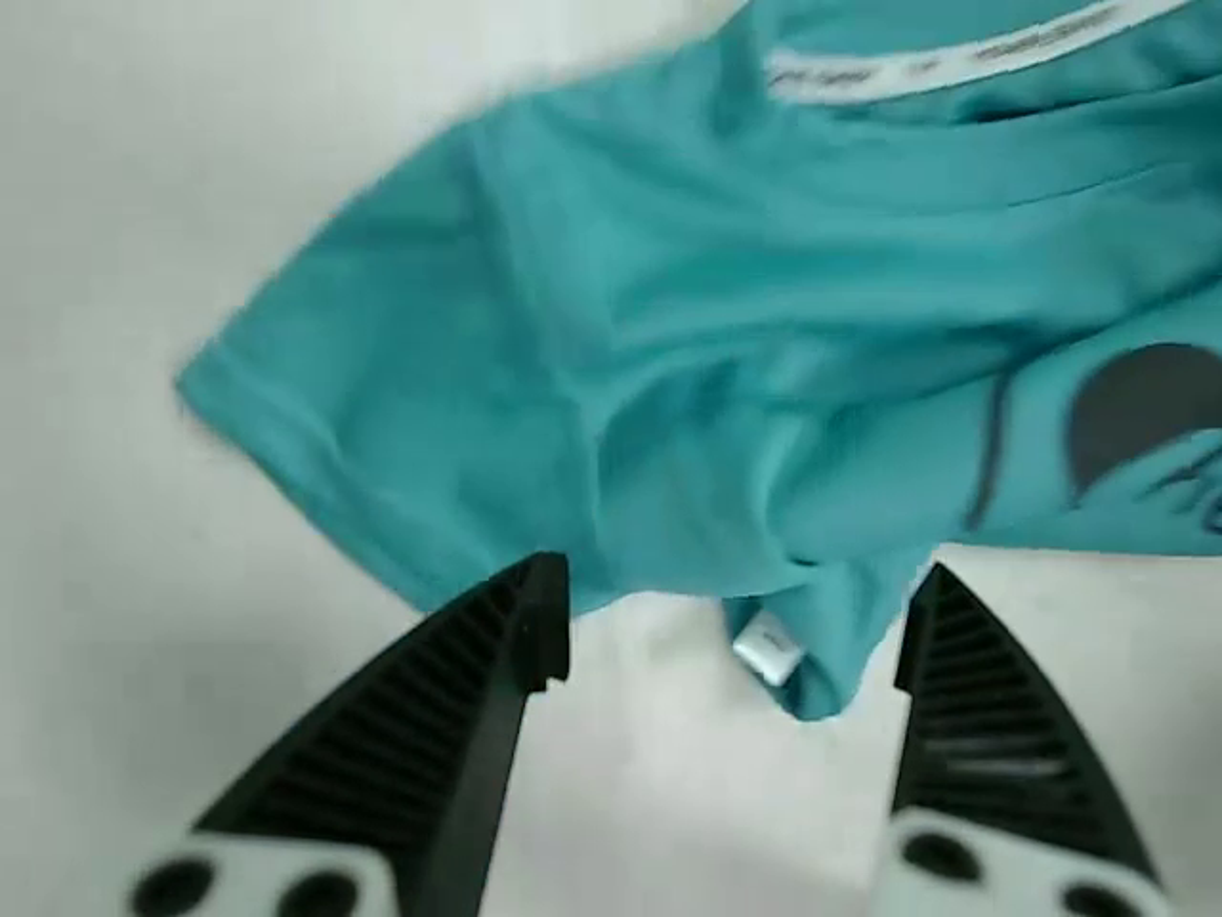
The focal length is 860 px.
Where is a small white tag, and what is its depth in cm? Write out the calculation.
Location: (768, 656)
Edge pixels: (744, 626), (791, 673)
Size in the image = √((791 - 744)² + (673 - 626)²) = 66 px
Physical size ≈ 1.9 cm
Depth = focal length · physical size / size in the image = 860 · 1.9 / 66 = 24.8 cm
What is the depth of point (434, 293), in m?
0.220
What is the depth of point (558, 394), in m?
0.224
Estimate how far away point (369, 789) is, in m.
0.086
